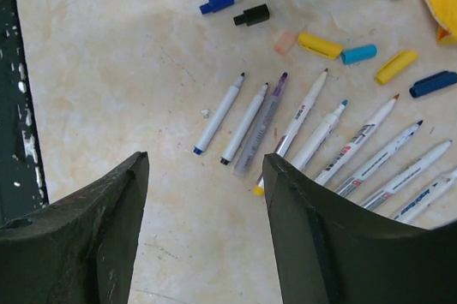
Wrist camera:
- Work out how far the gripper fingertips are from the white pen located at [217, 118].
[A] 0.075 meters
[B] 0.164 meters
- [B] 0.164 meters
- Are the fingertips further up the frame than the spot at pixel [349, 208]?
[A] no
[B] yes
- [B] yes
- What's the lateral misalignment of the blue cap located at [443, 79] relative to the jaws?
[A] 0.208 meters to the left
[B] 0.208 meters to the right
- [B] 0.208 meters to the right
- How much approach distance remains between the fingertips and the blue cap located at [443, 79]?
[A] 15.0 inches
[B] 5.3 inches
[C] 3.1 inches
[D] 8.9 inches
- [B] 5.3 inches
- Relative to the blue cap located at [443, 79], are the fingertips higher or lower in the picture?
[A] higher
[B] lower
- [B] lower
